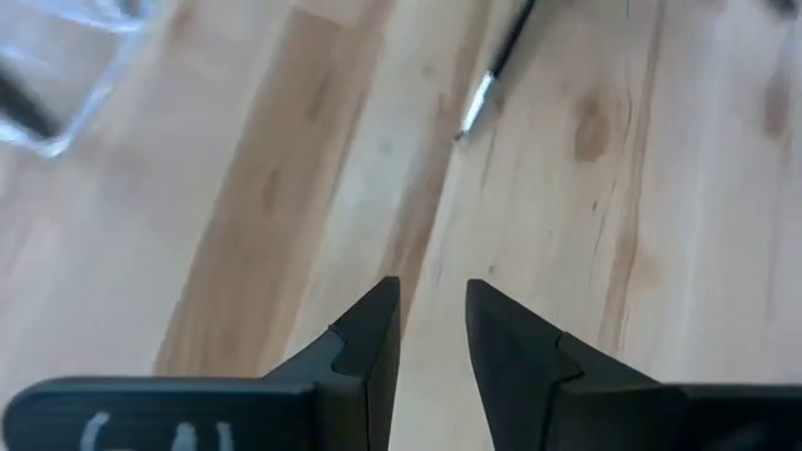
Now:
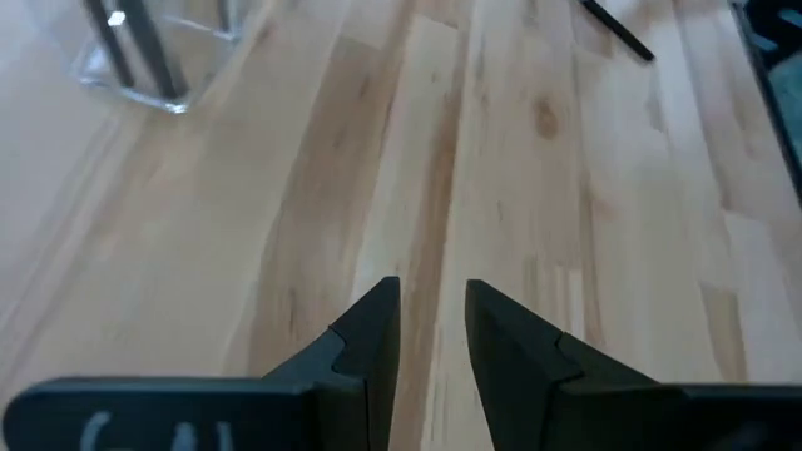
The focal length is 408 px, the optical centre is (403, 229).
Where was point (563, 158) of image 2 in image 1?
[604, 192]
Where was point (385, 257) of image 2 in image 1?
hidden
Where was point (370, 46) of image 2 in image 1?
[337, 23]
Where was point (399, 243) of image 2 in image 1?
hidden
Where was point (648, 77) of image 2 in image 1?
[780, 40]
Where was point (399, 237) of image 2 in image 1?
hidden
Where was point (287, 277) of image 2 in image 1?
hidden
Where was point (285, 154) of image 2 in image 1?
[197, 208]
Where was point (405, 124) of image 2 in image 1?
[373, 151]
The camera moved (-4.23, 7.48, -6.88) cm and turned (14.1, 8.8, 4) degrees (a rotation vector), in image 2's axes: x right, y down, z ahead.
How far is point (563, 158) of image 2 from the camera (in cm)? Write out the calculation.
In image 1: (604, 192)
Lens distortion: small
Without the rotation = (604, 192) rotated by (-14.1, -8.8, -4) degrees = (532, 281)
Disparity in y = 281 − 158 = 123 px
Pixels from centre = 281 − 229 = 52 px
Depth = (focal length × move down − pixels from centre × move ahead) / disparity = (408 × 7.48 − 52 × (-6.88)) / 123 = (3051.84 − (-357.76)) / 123 = 3409.6 / 123 = 27.7 cm
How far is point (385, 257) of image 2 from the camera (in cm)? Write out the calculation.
In image 1: hidden, so can't triangulate
Depth ≈ 20.5 cm
